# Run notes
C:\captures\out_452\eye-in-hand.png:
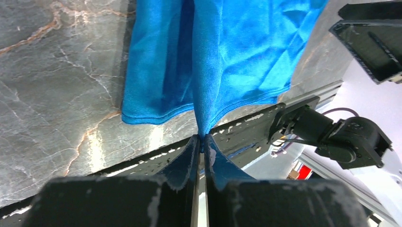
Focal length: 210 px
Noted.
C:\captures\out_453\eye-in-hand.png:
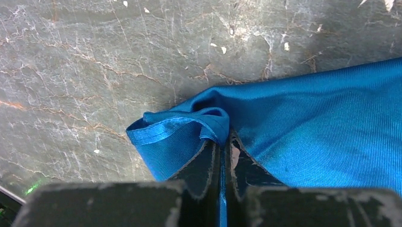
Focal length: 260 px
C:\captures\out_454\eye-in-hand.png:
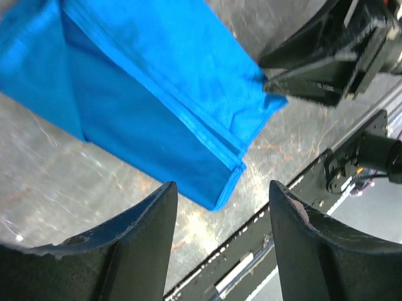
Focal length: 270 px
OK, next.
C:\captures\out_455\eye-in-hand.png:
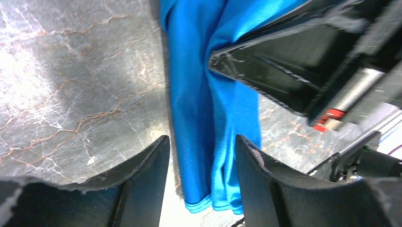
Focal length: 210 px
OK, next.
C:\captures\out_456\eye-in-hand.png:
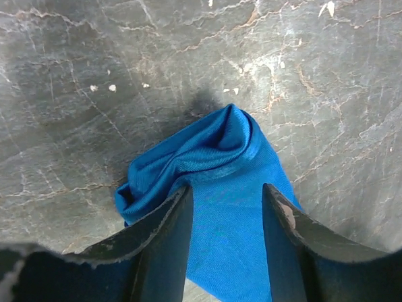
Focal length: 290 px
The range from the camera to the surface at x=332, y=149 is 20.8 centimeters.
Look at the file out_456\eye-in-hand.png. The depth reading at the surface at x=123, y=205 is 14.2 centimeters.
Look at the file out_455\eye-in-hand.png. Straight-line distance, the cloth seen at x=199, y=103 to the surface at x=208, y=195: 9.6 centimeters.
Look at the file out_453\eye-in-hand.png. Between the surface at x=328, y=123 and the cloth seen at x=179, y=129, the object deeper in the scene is the cloth seen at x=179, y=129.
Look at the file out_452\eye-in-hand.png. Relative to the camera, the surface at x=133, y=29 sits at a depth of 11.7 centimeters.
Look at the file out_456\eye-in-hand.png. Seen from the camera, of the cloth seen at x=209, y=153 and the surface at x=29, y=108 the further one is the cloth seen at x=209, y=153.
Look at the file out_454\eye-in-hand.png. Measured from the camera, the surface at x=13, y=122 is 20.6 centimeters away.
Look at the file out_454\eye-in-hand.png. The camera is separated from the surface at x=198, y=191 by 29.7 centimeters.
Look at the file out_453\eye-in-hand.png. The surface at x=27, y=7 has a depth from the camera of 17.9 centimeters.
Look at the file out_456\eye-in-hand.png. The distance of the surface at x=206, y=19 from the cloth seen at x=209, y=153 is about 6.1 centimeters.
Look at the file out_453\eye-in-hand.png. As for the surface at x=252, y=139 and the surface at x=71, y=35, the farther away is the surface at x=71, y=35.
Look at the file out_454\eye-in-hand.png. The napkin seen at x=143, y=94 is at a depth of 24.2 centimeters.
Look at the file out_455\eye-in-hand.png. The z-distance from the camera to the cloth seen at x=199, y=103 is 17.1 centimeters.
